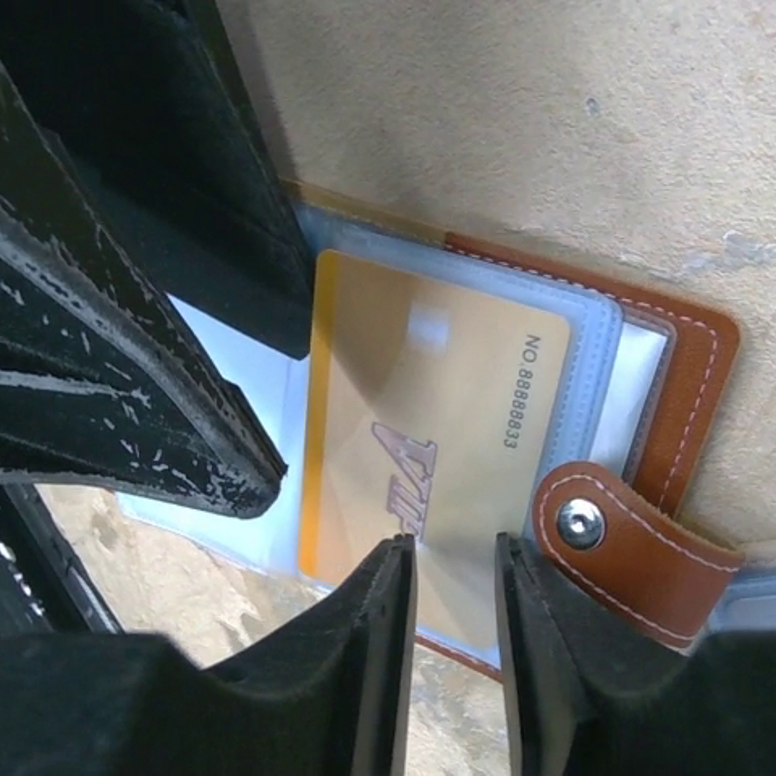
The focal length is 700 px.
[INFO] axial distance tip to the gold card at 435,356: 2 centimetres
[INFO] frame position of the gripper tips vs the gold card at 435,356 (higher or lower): lower
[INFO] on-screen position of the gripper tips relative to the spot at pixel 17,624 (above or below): above
